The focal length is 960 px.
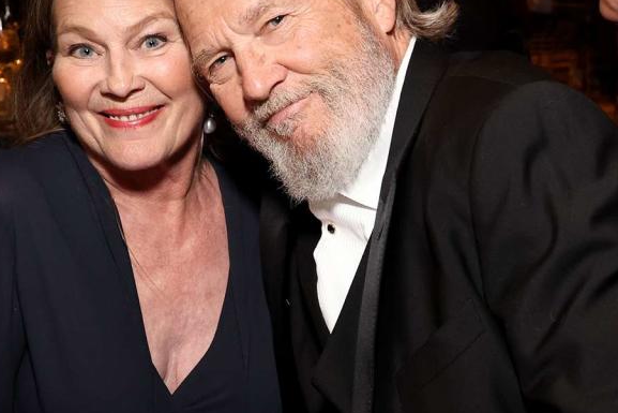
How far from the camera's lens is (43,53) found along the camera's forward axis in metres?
2.05

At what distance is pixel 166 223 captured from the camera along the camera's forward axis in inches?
82.2

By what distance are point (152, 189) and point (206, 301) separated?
0.27 metres

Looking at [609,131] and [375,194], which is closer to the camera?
[609,131]

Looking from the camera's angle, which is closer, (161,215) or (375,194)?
(375,194)

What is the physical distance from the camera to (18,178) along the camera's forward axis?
1859mm

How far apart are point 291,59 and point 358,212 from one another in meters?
0.30

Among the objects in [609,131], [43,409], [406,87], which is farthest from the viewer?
[43,409]

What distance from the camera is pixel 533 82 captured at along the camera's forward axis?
127 centimetres

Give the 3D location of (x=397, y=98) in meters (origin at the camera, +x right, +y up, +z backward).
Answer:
(0.15, 0.18, -1.64)

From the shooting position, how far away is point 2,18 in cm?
418

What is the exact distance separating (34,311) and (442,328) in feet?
2.79

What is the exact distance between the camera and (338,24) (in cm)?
164

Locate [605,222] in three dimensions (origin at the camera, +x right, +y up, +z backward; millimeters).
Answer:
(351, -19, -1161)

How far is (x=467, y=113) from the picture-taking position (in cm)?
133

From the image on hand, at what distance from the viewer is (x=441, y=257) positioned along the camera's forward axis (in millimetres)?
1329

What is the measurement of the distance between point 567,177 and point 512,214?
79 millimetres

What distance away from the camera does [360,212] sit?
5.62ft

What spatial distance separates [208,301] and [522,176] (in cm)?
100

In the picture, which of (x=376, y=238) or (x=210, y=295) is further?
(x=210, y=295)

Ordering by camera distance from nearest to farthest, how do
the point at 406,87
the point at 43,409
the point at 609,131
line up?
the point at 609,131, the point at 406,87, the point at 43,409

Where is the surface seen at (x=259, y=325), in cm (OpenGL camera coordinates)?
(-10, -25, -200)

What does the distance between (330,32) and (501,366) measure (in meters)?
0.65
